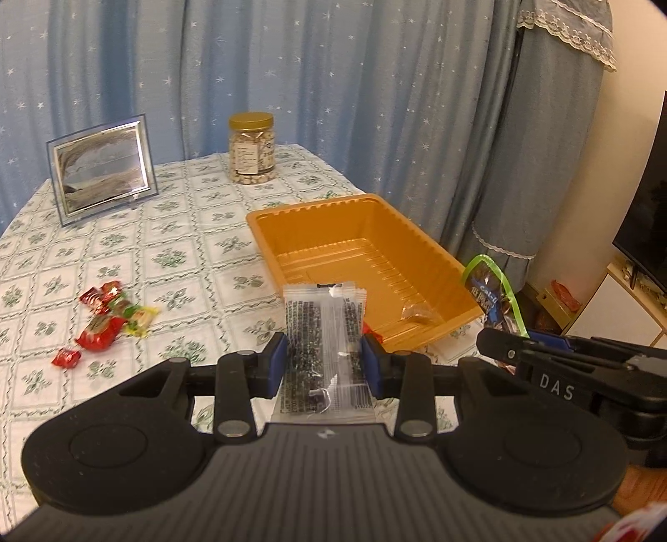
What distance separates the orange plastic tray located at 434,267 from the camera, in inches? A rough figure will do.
15 in
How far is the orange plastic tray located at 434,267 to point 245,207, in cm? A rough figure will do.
34 cm
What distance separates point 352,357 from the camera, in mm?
137 mm
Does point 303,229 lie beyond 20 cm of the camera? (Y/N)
Y
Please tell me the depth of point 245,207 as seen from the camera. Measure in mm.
545 mm
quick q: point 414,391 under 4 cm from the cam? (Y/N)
N
